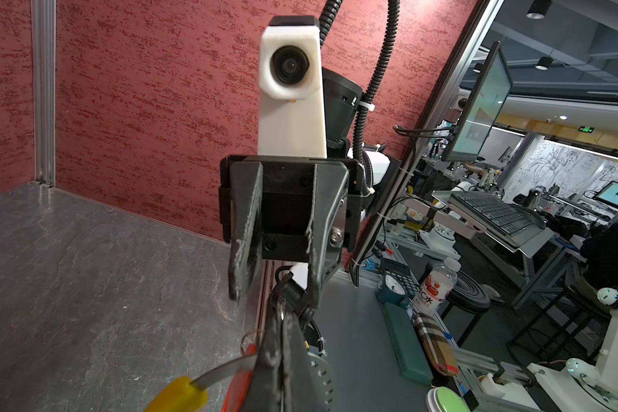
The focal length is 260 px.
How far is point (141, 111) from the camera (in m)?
0.722
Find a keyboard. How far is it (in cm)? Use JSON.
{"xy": [482, 209], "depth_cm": 55.0}
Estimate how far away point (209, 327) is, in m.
0.538
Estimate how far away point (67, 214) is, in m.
0.669
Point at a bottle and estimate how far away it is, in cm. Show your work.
Position in the image: (439, 282)
Opposite edges: (418, 312), (455, 259)
Apparent span = sqrt((455 - 418)^2 + (312 - 259)^2) = 65 px
Physical span ≈ 18.0 cm
Distance = focal length * physical span / apparent span = 260 * 18.0 / 65 = 72.0 cm
